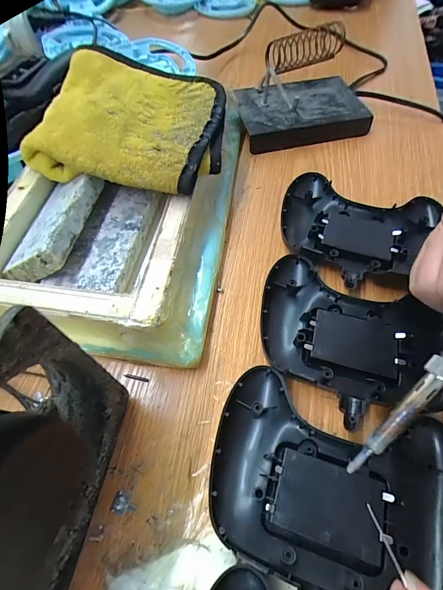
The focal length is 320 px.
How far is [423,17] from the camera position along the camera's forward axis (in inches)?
48.36

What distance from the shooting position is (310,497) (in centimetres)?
15.9

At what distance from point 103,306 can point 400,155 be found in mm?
317

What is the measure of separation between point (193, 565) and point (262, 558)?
3.4 cm

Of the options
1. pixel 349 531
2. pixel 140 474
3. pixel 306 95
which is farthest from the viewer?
pixel 306 95

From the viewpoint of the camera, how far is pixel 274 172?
0.307 m

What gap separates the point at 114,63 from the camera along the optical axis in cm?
28.2

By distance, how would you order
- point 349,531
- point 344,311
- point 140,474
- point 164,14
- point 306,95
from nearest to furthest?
1. point 349,531
2. point 140,474
3. point 344,311
4. point 306,95
5. point 164,14

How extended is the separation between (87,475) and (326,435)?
13.1 cm

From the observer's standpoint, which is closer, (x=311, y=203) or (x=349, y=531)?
(x=349, y=531)

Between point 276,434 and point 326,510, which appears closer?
point 326,510

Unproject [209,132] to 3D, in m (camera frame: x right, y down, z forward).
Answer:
(-0.009, -0.122, 0.241)

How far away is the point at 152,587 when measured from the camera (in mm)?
151

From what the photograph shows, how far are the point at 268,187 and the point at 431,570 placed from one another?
276mm

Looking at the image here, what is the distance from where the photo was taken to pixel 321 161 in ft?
1.037

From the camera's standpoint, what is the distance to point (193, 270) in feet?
0.751

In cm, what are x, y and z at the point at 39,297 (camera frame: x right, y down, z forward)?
(-10.7, 0.1, 19.0)

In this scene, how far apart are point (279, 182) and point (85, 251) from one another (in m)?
0.183

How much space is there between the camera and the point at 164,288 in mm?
192

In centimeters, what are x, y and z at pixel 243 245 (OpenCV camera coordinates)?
(1.8, -4.0, 26.1)

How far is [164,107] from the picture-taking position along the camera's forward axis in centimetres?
27.0

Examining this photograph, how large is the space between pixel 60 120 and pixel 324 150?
0.240 m

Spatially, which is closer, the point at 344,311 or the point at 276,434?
the point at 276,434
